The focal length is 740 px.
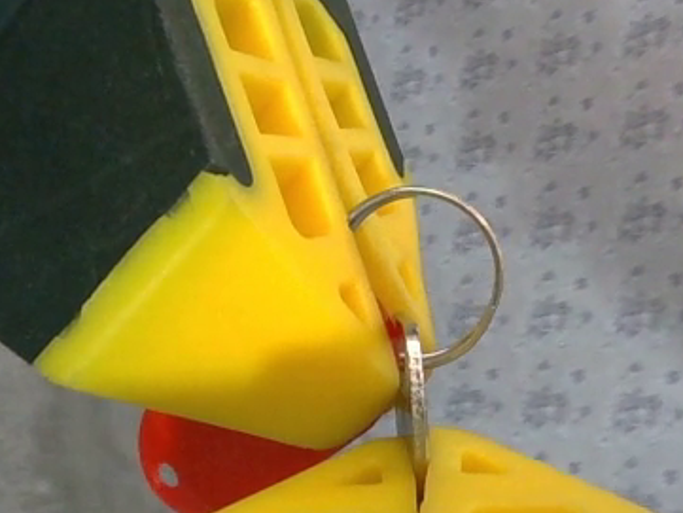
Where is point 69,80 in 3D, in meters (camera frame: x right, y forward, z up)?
(-0.030, 0.083, 0.020)

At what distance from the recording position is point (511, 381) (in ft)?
2.417

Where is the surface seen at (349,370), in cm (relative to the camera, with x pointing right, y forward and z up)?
(0.1, 9.1, -1.4)

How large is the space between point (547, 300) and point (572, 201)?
0.100m

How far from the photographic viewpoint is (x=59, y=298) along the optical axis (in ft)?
0.287

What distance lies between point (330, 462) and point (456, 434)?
0.016 m

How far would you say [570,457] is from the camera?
70.2cm

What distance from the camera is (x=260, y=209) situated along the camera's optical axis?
0.081 meters

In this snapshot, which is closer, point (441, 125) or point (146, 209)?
point (146, 209)

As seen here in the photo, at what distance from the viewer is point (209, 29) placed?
0.277ft

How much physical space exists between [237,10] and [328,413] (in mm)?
53

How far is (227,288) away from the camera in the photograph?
0.083m

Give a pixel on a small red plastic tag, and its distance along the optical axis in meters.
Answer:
[207, 464], 0.110 meters

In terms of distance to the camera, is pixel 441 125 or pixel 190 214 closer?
pixel 190 214

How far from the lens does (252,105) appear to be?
92 mm

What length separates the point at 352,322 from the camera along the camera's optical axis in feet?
0.294

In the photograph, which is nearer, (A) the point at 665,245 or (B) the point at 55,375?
(B) the point at 55,375
